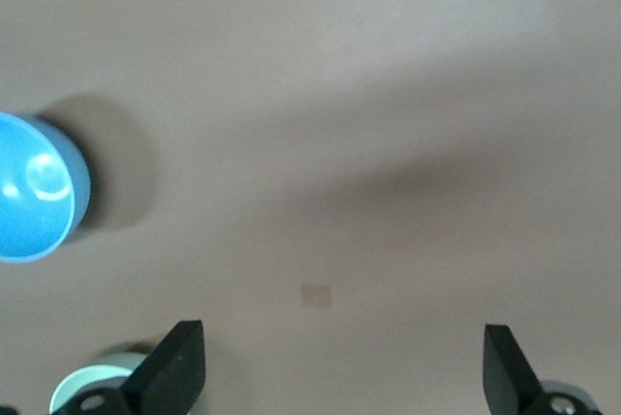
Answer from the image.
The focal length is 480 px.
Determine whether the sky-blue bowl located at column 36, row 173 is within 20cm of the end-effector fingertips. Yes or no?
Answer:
no
